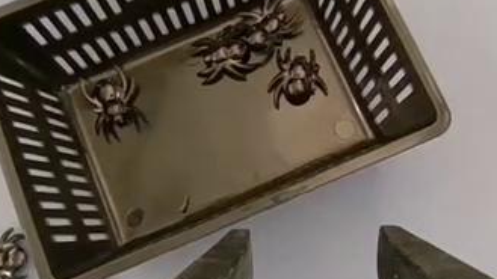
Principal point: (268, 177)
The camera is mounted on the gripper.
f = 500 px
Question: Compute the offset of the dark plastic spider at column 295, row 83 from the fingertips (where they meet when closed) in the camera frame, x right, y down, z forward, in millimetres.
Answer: [4, -61, 121]

